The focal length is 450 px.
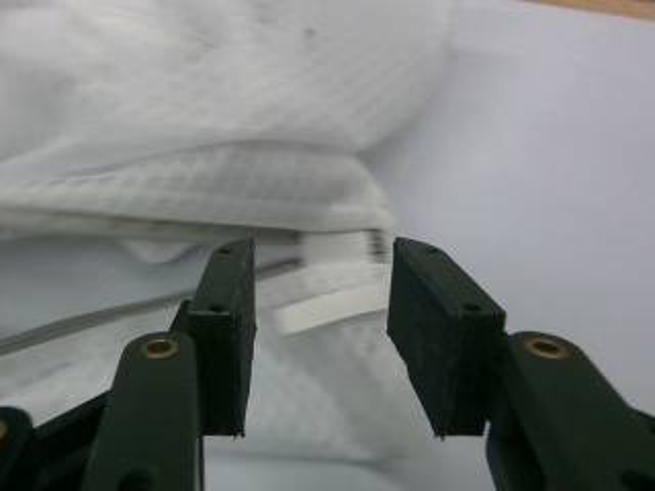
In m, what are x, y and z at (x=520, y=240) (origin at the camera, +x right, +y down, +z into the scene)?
(0.080, -0.002, 0.193)

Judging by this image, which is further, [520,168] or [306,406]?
[520,168]

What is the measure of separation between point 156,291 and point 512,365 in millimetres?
131

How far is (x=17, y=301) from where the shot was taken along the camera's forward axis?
0.159m

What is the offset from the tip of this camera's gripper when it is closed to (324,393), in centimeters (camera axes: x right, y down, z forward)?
(0.1, 3.2, 0.3)

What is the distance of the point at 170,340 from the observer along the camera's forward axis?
0.219 ft

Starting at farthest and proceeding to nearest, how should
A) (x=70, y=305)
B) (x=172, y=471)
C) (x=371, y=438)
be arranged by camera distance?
(x=70, y=305) → (x=371, y=438) → (x=172, y=471)

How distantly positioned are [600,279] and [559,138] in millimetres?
89

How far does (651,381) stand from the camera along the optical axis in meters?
0.157

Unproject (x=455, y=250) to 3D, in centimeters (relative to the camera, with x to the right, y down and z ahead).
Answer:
(5.2, 0.2, 18.9)

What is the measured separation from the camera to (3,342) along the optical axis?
0.146m

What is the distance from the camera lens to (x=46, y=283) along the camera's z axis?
0.539 ft

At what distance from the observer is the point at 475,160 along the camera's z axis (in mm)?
225

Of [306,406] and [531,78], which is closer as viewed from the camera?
[306,406]

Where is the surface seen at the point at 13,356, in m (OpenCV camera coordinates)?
(-0.107, 0.038, 0.141)

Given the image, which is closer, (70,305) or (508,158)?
(70,305)

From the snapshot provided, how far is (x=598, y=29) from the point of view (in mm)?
319

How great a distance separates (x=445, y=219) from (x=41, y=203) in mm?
154

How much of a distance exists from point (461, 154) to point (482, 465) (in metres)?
0.145

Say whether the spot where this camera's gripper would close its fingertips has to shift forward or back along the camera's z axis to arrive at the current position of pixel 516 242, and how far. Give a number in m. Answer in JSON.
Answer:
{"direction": "forward", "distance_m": 0.080}

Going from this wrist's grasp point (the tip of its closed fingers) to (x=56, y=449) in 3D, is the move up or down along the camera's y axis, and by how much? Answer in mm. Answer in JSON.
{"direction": "down", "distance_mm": 21}

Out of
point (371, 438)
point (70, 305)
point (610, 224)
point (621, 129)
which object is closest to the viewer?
point (371, 438)

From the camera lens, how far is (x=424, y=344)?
0.084m

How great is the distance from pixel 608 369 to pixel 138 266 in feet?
0.565

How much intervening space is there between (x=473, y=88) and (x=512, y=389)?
0.235 m

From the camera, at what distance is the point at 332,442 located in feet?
0.358

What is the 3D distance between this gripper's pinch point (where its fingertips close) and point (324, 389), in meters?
0.032
